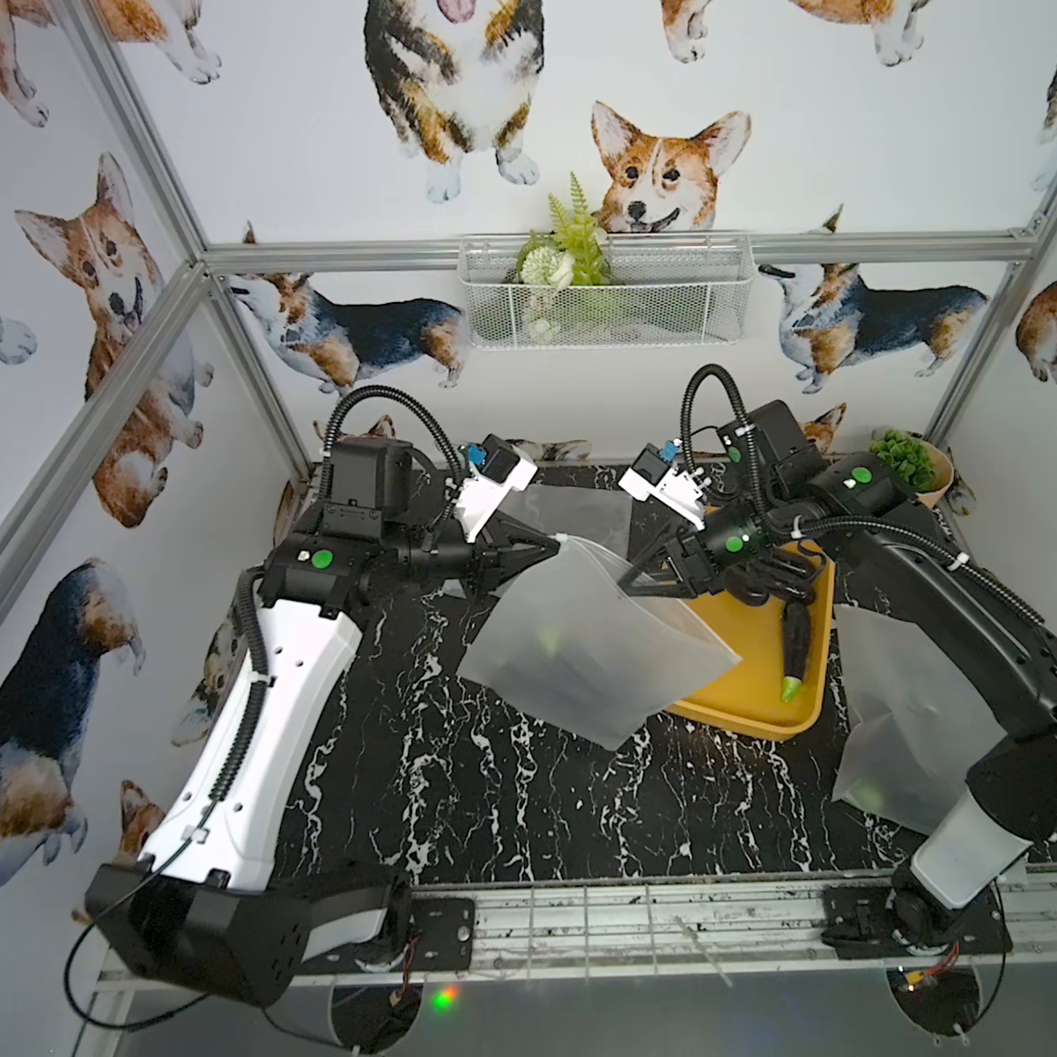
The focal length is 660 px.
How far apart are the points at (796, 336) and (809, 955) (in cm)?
87.3
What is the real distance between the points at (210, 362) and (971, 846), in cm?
112.2
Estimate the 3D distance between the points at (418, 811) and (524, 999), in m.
0.244
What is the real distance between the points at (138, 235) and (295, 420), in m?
0.410
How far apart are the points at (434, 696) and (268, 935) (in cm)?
53.8
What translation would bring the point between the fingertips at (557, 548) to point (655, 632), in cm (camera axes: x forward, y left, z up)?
-1.2, -9.9, -8.4
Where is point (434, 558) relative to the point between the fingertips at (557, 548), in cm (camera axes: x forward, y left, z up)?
-8.6, 10.4, -0.6
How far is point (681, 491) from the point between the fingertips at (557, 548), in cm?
13.8
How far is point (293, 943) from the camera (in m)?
0.441
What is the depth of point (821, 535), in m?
0.530
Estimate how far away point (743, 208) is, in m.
0.929
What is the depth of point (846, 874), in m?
0.805
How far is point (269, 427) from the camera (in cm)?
115.3
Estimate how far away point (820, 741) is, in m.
0.898
